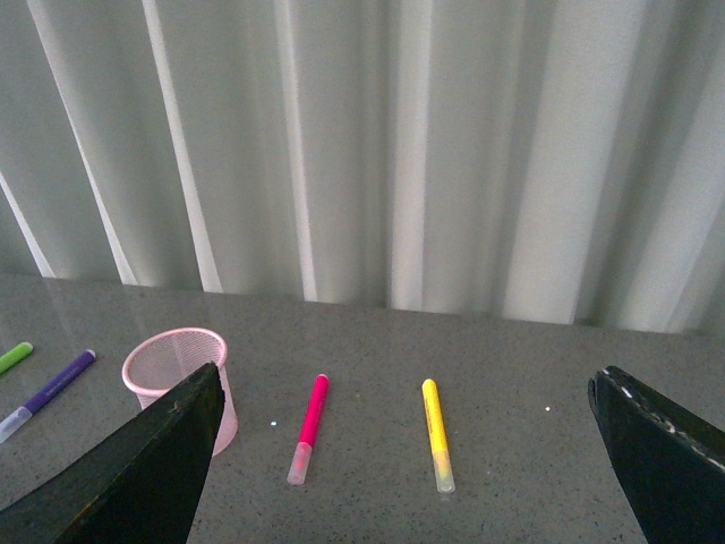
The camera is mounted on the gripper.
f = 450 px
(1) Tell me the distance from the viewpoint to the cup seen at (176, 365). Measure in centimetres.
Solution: 44.7 centimetres
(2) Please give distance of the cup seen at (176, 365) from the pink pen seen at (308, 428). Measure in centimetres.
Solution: 14.7 centimetres
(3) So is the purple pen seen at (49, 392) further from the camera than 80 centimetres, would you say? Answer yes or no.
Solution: no
